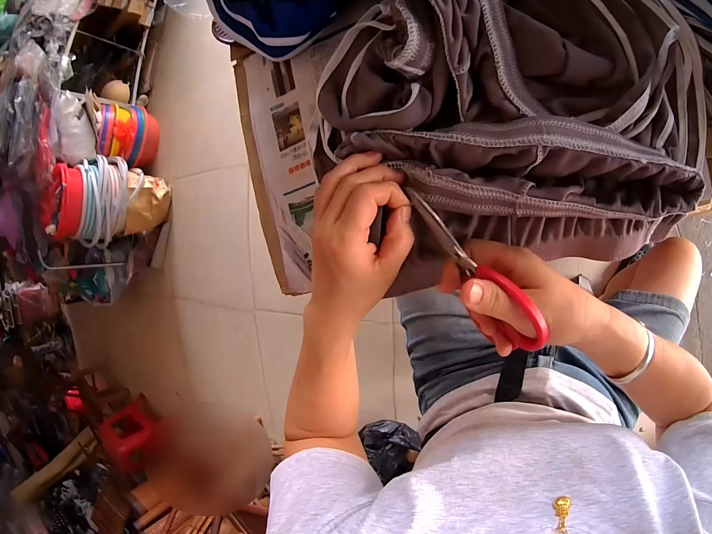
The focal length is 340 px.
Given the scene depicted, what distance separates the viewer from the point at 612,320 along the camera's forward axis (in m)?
0.19

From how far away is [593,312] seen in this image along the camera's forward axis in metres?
0.19

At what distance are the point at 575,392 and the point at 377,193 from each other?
35.3 cm

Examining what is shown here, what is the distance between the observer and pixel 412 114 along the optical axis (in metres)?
0.23

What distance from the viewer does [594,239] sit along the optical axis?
0.22 meters

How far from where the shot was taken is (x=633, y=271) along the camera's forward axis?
1.639ft

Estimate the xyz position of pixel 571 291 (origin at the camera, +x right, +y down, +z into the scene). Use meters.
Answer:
(0.147, 0.017, 0.198)

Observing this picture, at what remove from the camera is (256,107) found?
0.32 meters

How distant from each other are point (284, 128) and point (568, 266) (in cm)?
88.5

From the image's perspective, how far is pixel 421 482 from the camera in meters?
0.21

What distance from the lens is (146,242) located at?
1.45 m

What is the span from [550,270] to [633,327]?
0.293 feet

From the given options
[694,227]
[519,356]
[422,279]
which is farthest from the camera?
[694,227]

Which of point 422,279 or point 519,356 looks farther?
point 519,356

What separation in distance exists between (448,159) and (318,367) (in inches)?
8.13

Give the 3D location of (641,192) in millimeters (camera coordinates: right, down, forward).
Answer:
(213, -57, 183)

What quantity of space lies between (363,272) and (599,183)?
19.5 cm

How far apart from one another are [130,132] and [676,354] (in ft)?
5.92

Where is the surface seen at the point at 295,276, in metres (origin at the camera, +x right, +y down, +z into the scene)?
(-0.058, 0.009, 0.322)

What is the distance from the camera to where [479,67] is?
0.20 meters

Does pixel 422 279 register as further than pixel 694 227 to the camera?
No

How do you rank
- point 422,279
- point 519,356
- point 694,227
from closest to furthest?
point 422,279, point 519,356, point 694,227
